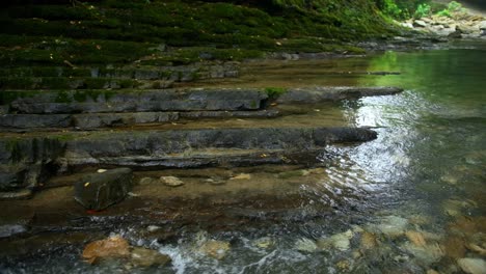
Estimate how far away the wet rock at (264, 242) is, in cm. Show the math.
Opposite edges: (252, 243), (274, 241)
Physical size ≈ 21.1 cm
Apparent size = √((274 - 252)² + (243 - 241)²) = 22 px
Focal length ≈ 330 px
Distance = focal length · physical size / apparent size = 330 · 21.1 / 22 = 316.5 cm
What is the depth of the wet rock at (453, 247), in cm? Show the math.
Opposite edges: (455, 235), (455, 258)
Physical size ≈ 21.4 cm
Apparent size = 258 - 235 = 23 px
Distance = focal length · physical size / apparent size = 330 · 21.4 / 23 = 307.0 cm
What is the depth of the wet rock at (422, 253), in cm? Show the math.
Opposite edges: (403, 249), (444, 252)
Physical size ≈ 37.7 cm
Apparent size = √((444 - 403)² + (252 - 249)²) = 41 px
Distance = focal length · physical size / apparent size = 330 · 37.7 / 41 = 303.4 cm
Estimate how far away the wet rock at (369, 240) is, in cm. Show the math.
Opposite edges: (367, 231), (367, 249)
Physical size ≈ 17.1 cm
Apparent size = 249 - 231 = 18 px
Distance = focal length · physical size / apparent size = 330 · 17.1 / 18 = 313.5 cm
